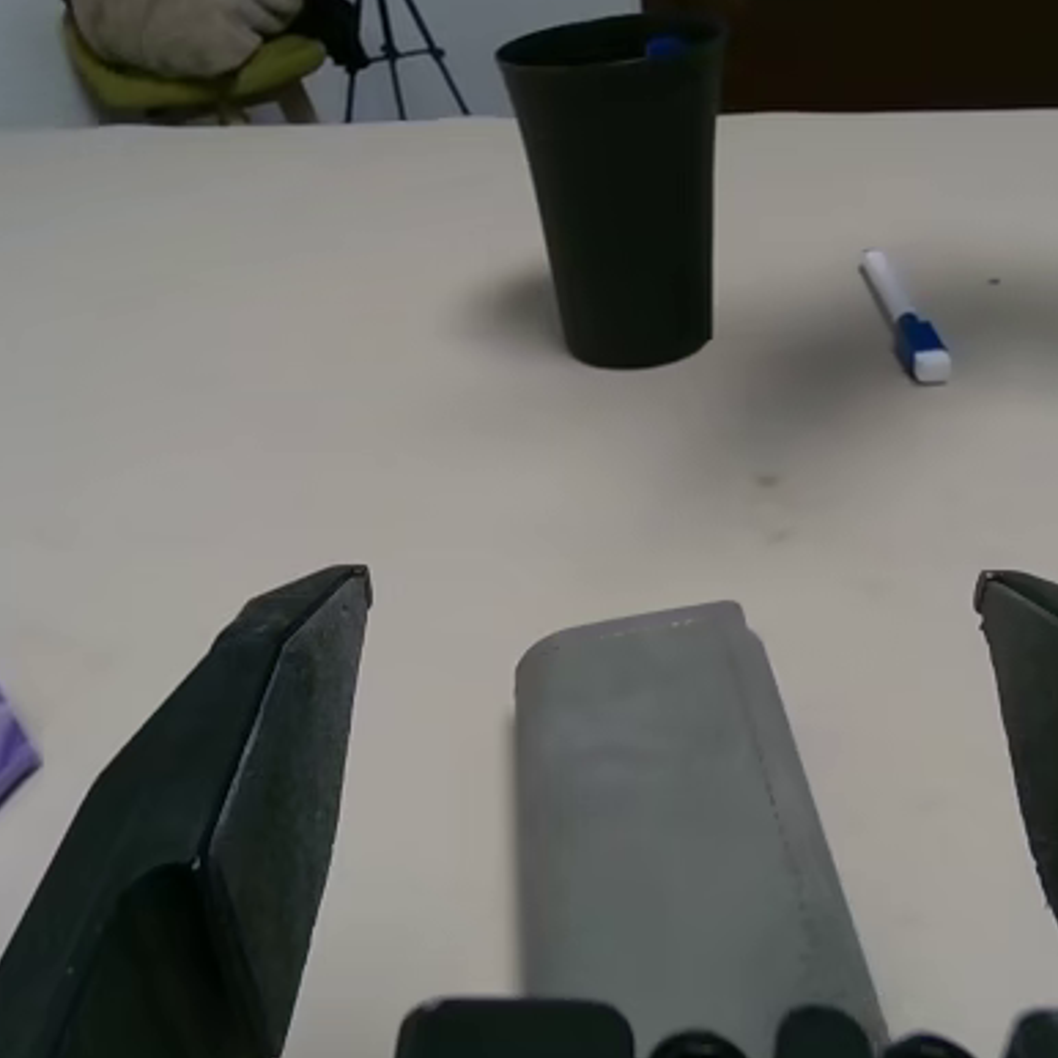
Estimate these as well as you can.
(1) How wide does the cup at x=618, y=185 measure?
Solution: 6.4 cm
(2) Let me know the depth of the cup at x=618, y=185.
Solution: 37.0 cm
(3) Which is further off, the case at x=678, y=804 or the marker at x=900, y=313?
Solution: the marker
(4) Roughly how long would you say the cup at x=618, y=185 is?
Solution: 13.3 cm
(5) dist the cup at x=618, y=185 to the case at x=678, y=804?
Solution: 23.3 cm
